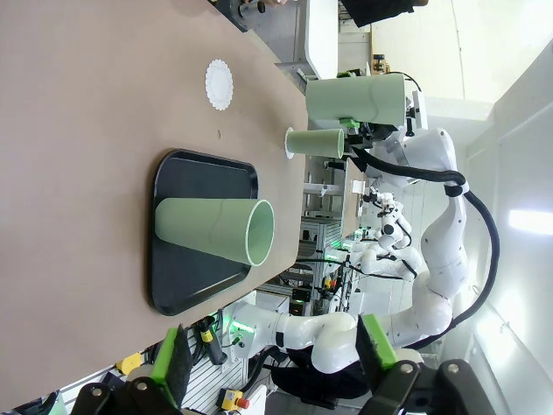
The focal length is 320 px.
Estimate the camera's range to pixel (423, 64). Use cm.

374 cm

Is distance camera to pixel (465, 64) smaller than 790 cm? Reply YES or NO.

YES

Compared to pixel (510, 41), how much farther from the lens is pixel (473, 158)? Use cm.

103 cm

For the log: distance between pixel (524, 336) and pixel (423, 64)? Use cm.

356 cm

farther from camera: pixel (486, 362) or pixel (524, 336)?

pixel (486, 362)

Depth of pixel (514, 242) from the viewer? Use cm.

267 cm

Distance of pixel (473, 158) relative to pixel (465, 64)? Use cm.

142 cm

